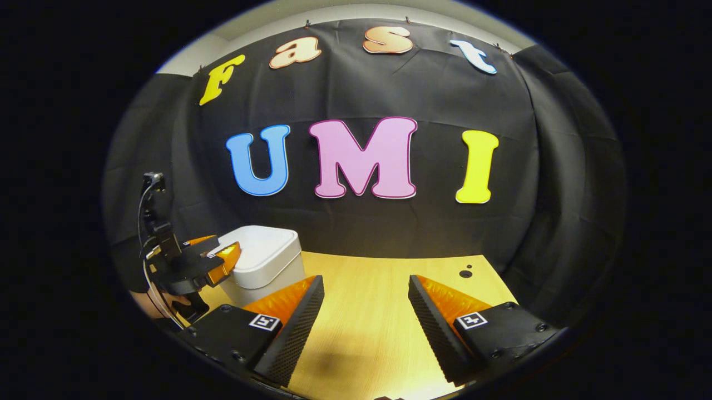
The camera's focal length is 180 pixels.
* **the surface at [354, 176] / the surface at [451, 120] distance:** 40.6 cm.
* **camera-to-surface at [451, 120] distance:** 47.1 cm.
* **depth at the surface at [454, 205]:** 58.3 cm.
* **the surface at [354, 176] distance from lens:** 58.4 cm.
